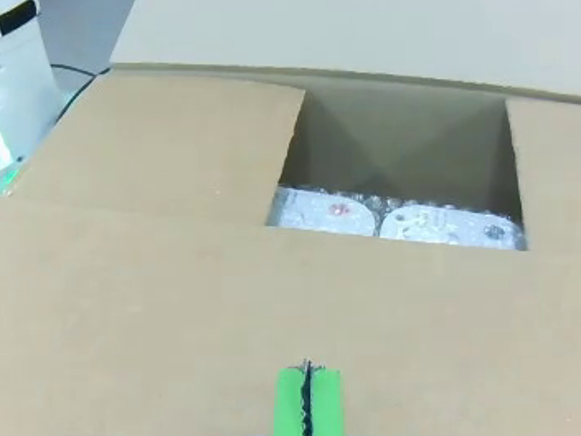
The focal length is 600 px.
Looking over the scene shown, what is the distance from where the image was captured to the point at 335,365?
6.83 inches

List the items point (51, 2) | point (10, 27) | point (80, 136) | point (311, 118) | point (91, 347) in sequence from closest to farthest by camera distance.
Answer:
point (91, 347) → point (80, 136) → point (311, 118) → point (10, 27) → point (51, 2)

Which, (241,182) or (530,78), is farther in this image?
(530,78)

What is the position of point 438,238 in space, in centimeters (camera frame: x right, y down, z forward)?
(6.5, 0.9, 25.8)

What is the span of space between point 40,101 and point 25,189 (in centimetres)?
46.7

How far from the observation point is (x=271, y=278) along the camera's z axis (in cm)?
20.2

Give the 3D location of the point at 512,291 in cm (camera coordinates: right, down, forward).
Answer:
(7.6, 2.5, 19.3)

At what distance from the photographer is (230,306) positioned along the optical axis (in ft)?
0.632

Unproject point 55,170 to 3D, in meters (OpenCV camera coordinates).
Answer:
(-0.108, -0.022, 0.261)

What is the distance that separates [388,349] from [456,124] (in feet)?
0.601

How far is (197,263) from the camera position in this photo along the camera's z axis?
20.8 centimetres

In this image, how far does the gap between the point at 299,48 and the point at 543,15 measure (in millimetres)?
143

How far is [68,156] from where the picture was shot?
0.269 metres

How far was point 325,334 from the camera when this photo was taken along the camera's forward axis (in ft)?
0.600

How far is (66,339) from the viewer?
183mm

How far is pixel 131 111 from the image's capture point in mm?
297

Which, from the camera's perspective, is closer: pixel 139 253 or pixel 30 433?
pixel 30 433

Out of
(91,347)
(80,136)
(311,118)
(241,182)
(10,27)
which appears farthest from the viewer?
(10,27)

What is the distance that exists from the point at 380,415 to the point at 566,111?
0.208 metres

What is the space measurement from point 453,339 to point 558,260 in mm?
58

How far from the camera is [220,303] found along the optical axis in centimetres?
19.4

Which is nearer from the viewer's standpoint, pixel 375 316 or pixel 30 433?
pixel 30 433

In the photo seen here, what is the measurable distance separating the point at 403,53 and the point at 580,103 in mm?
101
